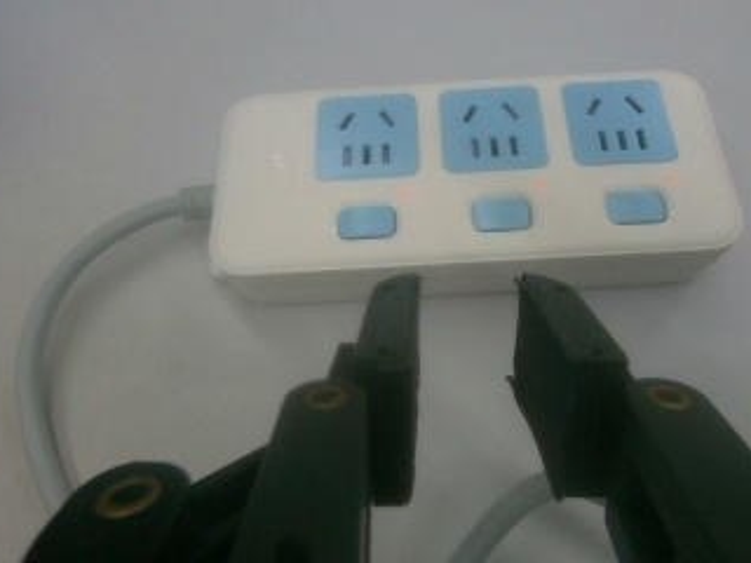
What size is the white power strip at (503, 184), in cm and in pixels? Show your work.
Physical span ≈ 16.5 cm
Edge pixels: (213, 201), (729, 172)
Apparent span = √((729 − 213)² + (201 − 172)²) = 517 px
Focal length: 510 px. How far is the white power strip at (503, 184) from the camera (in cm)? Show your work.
Depth = focal length × physical span / apparent span = 510 × 16.5 / 517 = 16.3 cm
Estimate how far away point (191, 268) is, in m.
0.19
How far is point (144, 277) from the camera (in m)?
0.19
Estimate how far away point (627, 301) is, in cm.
17.7
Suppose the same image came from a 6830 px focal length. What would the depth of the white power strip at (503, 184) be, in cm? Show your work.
Depth = focal length × physical span / apparent span = 6830 × 16.5 / 517 = 218.0 cm
